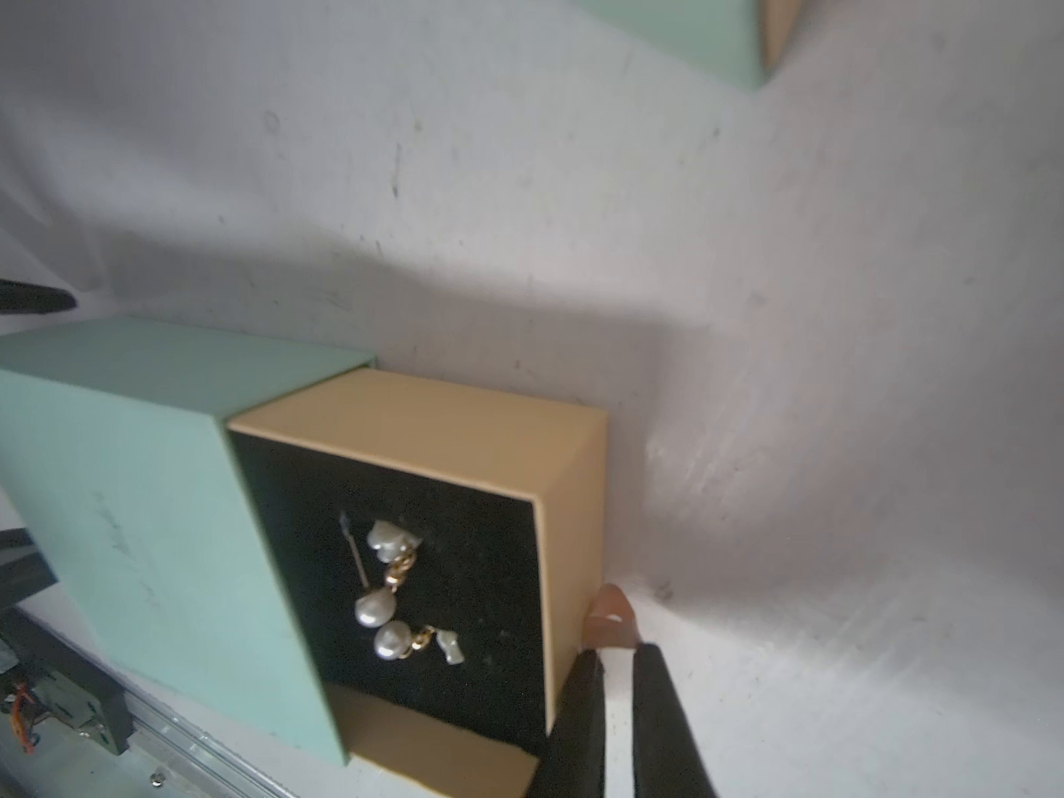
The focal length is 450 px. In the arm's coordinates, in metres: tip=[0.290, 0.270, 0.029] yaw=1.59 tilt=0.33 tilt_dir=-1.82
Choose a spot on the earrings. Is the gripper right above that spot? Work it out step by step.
Earrings: pixel (389, 607)
Going straight down, the gripper lands at: (602, 646)
Gap right in the picture ≈ -0.056 m
Gap up in the picture ≈ -0.005 m (measured in the arm's xy plane; from this camera angle, the point appears above the landing spot)
Picture right, in the arm's axes = (cos(yaw), sin(yaw)) = (cos(1.59), sin(1.59)) = (-0.019, 1.000)
Picture up, in the arm's axes = (-sin(yaw), cos(yaw)) = (-1.000, -0.019)
Move = gap right × picture right + gap up × picture up = -0.056 × (-0.019, 1.000) + (-0.005) × (-1.000, -0.019) = (0.006, -0.056) m
Target = tip + move = (0.290, 0.270) + (0.006, -0.056) = (0.296, 0.214) m
Distance to move = √(0.006² + (-0.056)²) = 0.056 m
Lined up (within 0.02 m)? 0.056 ≥ 0.02, so no
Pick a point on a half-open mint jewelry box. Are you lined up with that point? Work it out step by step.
Half-open mint jewelry box: pixel (126, 498)
Going straight down, the gripper lands at: (602, 646)
Gap right in the picture ≈ -0.108 m
Gap up in the picture ≈ 0.026 m
Picture right, in the arm's axes = (cos(yaw), sin(yaw)) = (cos(1.59), sin(1.59)) = (-0.019, 1.000)
Picture up, in the arm's axes = (-sin(yaw), cos(yaw)) = (-1.000, -0.019)
Move = gap right × picture right + gap up × picture up = -0.108 × (-0.019, 1.000) + 0.026 × (-1.000, -0.019) = (-0.024, -0.108) m
Target = tip + move = (0.290, 0.270) + (-0.024, -0.108) = (0.266, 0.162) m
Distance to move = √((-0.024)² + (-0.108)²) = 0.111 m
Lined up (within 0.02 m)? 0.111 ≥ 0.02, so no
